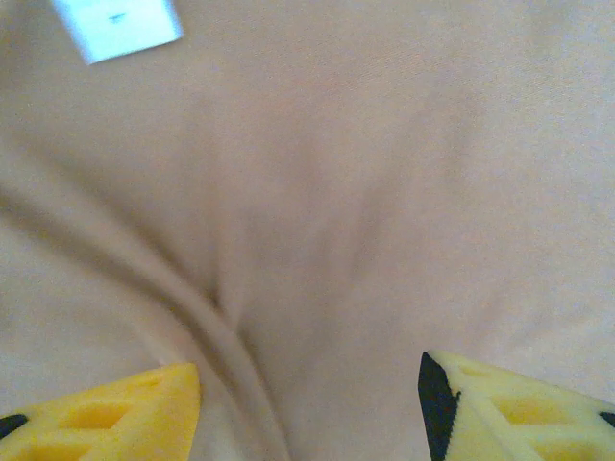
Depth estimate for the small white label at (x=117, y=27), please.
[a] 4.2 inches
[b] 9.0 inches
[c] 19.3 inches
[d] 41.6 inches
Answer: a
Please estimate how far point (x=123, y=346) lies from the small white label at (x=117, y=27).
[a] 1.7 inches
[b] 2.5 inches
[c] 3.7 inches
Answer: c
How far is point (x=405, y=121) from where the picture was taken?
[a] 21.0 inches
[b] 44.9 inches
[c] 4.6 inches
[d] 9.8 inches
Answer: c
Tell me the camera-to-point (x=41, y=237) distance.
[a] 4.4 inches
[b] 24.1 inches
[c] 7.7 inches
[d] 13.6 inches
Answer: a
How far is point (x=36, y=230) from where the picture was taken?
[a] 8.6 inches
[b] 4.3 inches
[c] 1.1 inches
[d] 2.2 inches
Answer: b
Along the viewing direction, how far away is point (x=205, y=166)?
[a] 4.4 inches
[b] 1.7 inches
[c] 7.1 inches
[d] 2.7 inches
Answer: a
